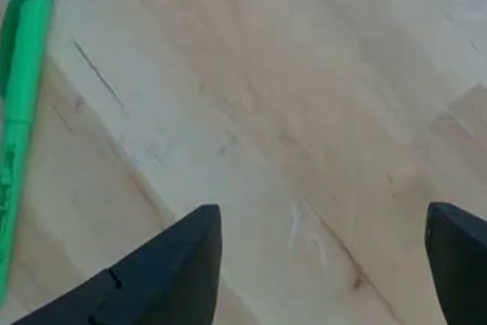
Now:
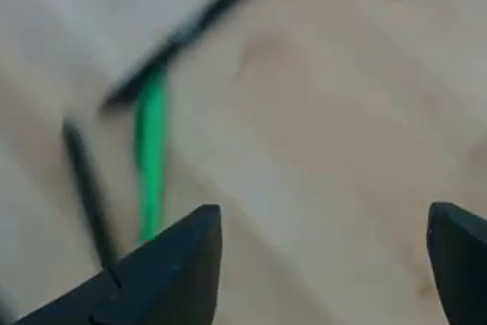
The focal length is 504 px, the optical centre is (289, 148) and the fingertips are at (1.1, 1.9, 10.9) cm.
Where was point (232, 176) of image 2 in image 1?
[129, 120]
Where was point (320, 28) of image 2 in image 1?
out of view
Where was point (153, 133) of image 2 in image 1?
[27, 54]
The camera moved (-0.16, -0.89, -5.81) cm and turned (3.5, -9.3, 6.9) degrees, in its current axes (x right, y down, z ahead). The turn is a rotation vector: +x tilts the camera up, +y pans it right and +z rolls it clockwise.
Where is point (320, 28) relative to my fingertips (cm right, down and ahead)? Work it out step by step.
In image 1: out of view, so can't triangulate
Estimated depth ≈ 28.4 cm
Right of the camera = (x - centre x) × depth / focal length = (320 - 289) × 28.4 / 504 = 1.7 cm
Down from the camera = (y - centre y) × depth / focal length = (28 - 148) × 28.4 / 504 = -6.8 cm
Offset = (right, down, depth) - fingertips = (1.7, -6.8, 28.4) - (1.1, 1.9, 10.9) = (0.6, -8.7, 17.5) cm
Would the fingertips close on that exact spot? no
